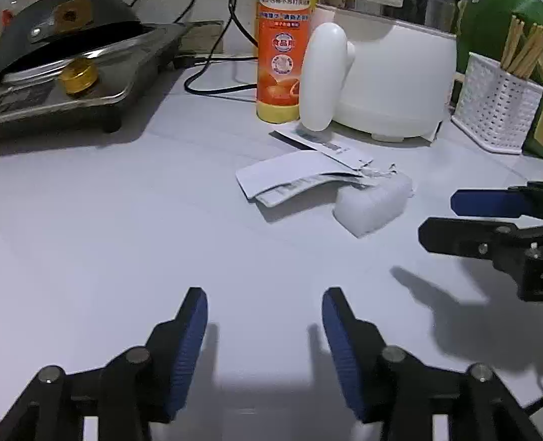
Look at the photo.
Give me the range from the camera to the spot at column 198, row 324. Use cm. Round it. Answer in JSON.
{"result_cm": 11}
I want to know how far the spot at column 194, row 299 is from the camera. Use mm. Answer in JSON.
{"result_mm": 112}
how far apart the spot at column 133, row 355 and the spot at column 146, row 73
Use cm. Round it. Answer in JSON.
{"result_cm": 36}
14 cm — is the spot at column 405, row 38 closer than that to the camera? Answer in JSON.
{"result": false}
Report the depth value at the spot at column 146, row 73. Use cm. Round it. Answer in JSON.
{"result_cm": 33}
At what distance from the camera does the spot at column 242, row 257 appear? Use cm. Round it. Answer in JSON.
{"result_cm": 20}
